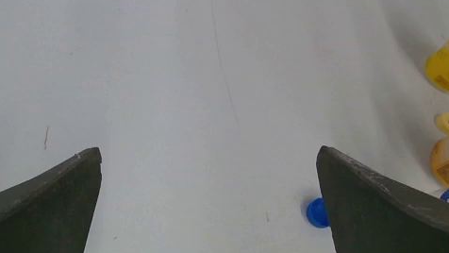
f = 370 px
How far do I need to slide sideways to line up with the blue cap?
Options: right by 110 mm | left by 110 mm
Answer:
right by 110 mm
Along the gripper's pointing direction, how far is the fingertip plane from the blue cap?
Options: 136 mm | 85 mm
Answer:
85 mm
